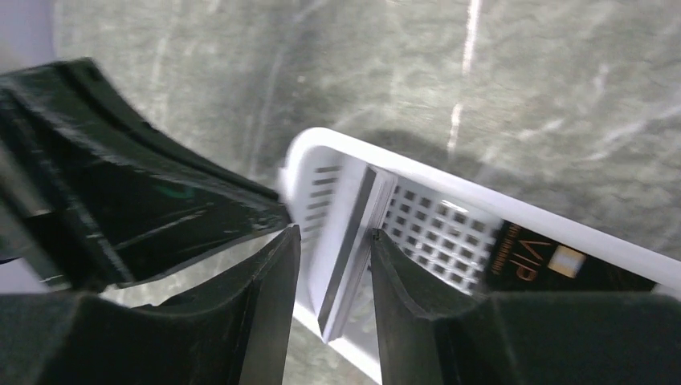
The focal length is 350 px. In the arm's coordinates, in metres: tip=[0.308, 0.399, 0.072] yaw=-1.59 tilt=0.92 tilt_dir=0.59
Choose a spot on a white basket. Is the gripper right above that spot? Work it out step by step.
White basket: pixel (443, 220)
Going straight down, the gripper lands at: (387, 215)
Offset right in the picture ≈ 0.031 m
Offset up in the picture ≈ 0.002 m
Picture right, in the arm's axes = (cos(yaw), sin(yaw)) = (cos(-1.59), sin(-1.59)) = (-0.019, -1.000)
Picture up, in the arm's axes = (-sin(yaw), cos(yaw)) = (1.000, -0.019)
Move = offset right × picture right + offset up × picture up = 0.031 × (-0.019, -1.000) + 0.002 × (1.000, -0.019) = (0.001, -0.031) m
New position = tip + move = (0.308, 0.399) + (0.001, -0.031) = (0.309, 0.368) m
Length of the move = √(0.001² + (-0.031)²) = 0.031 m
Lined up (within 0.02 m)? 0.031 ≥ 0.02, so no
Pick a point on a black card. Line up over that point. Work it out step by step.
Black card: pixel (537, 265)
Going straight down, the gripper lands at: (387, 215)
Offset right in the picture ≈ 0.073 m
Offset up in the picture ≈ -0.009 m
Picture right, in the arm's axes = (cos(yaw), sin(yaw)) = (cos(-1.59), sin(-1.59)) = (-0.019, -1.000)
Picture up, in the arm's axes = (-sin(yaw), cos(yaw)) = (1.000, -0.019)
Move = offset right × picture right + offset up × picture up = 0.073 × (-0.019, -1.000) + (-0.009) × (1.000, -0.019) = (-0.010, -0.073) m
New position = tip + move = (0.308, 0.399) + (-0.010, -0.073) = (0.298, 0.326) m
Length of the move = √((-0.010)² + (-0.073)²) = 0.074 m
Lined up before the move (within 0.02 m)? 0.074 ≥ 0.02, so no
